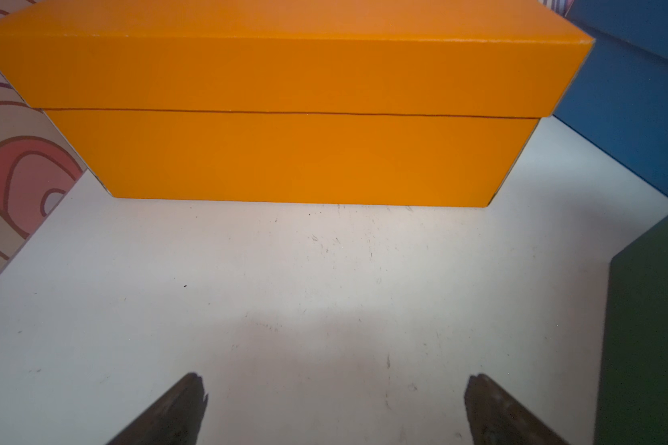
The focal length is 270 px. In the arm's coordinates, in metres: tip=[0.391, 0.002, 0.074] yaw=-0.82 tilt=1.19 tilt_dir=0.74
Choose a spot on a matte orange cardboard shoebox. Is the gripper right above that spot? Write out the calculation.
Matte orange cardboard shoebox: at (275, 101)
Spot straight below the gripper: (329, 422)
Gap right in the image ≈ -0.034 m
Gap up in the image ≈ 0.145 m
Image right, in the arm's axes = (cos(yaw), sin(yaw)) = (cos(-0.82), sin(-0.82)) = (0.682, -0.731)
Image up, in the arm's axes = (-sin(yaw), cos(yaw)) = (0.731, 0.682)
Move = gap right * image right + gap up * image up = -0.034 * (0.682, -0.731) + 0.145 * (0.731, 0.682) = (0.083, 0.124) m
Target = tip + move = (0.391, 0.002) + (0.083, 0.124) = (0.474, 0.126) m
Distance to move = sqrt(0.083^2 + 0.124^2) = 0.149 m
Lined up (within 0.02 m)? 0.149 >= 0.02, so no
